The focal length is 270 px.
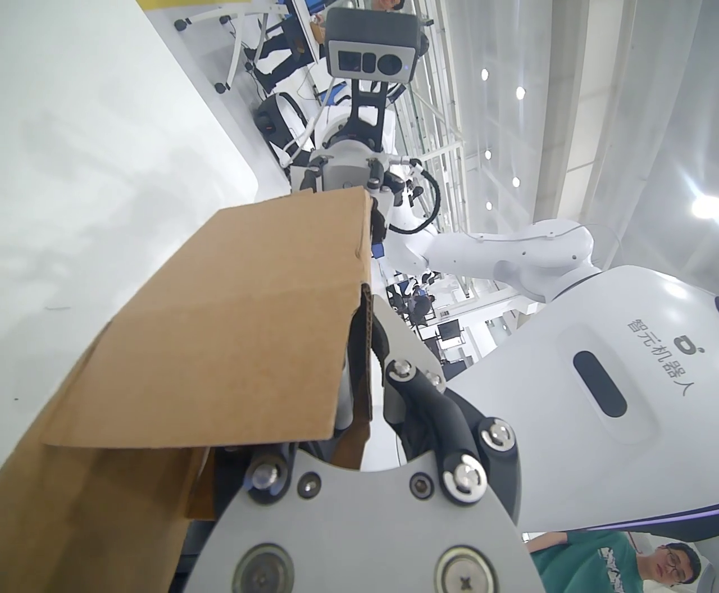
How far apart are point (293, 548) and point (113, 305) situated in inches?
10.85

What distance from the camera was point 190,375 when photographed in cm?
7.6

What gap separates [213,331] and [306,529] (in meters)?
0.06

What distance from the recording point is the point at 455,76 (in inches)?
188.52

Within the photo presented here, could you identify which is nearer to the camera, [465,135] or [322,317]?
[322,317]

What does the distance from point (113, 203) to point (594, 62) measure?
5365mm

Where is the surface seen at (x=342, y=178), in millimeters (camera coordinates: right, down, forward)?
(-21, -102, 231)

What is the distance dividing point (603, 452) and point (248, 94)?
306.3cm

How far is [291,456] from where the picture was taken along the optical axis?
6.4 centimetres

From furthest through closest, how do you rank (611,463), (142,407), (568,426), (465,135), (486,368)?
1. (465,135)
2. (486,368)
3. (568,426)
4. (611,463)
5. (142,407)

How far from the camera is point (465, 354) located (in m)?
5.96

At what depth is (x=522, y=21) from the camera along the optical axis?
11.474 ft

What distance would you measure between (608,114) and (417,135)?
339.2 centimetres

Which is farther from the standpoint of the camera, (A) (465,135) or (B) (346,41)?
(A) (465,135)

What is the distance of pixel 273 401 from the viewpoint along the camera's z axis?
6.7 centimetres

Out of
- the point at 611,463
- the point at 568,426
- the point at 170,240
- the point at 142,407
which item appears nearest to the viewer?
the point at 142,407

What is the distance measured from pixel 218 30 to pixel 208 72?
2.278 ft

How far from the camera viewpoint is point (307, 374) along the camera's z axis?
0.07m

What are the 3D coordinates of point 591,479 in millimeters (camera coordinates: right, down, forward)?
(215, 176, 238)

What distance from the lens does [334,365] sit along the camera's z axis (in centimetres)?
7.3

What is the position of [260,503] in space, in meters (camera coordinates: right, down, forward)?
(-0.023, 0.045, 0.056)

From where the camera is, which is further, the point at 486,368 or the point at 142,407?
the point at 486,368

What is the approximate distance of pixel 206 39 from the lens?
1786 millimetres
